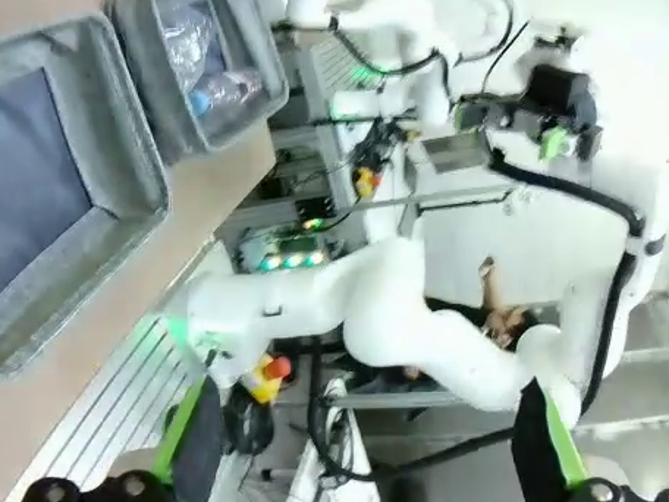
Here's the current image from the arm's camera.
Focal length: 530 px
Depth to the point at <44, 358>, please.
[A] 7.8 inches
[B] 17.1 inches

B

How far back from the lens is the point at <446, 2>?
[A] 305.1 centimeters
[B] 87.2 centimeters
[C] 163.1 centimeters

A

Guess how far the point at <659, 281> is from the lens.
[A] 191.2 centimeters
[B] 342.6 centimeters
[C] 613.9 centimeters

B

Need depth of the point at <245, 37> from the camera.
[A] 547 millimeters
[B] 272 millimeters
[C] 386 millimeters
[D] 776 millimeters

D

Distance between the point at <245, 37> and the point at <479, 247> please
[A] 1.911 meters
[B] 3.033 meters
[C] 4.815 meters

B

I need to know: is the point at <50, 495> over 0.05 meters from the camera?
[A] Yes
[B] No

A

